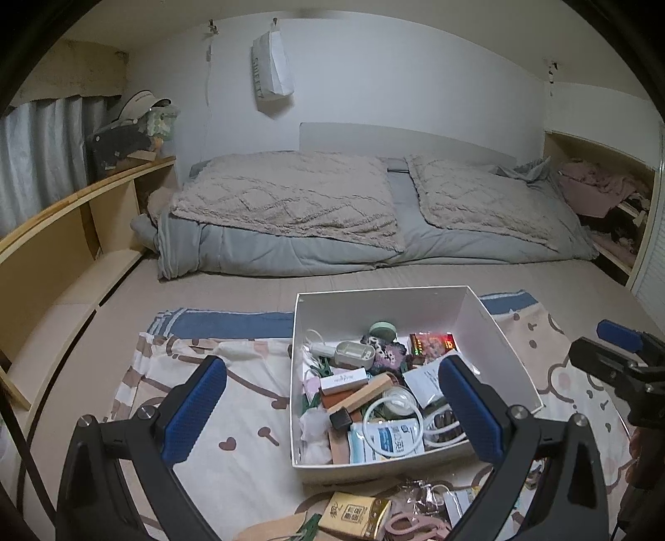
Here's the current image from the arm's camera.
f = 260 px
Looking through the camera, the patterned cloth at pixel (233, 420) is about 32.6 centimetres away.
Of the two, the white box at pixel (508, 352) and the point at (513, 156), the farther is the point at (513, 156).
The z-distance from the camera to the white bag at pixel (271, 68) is 65.8 centimetres.
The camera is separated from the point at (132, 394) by 29.3 centimetres.
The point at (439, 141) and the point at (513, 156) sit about 51.8 centimetres from each other.
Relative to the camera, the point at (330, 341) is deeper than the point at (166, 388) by 12.2 centimetres.
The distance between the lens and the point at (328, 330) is 44.2 centimetres.
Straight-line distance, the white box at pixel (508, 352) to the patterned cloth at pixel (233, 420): 42.0 centimetres.
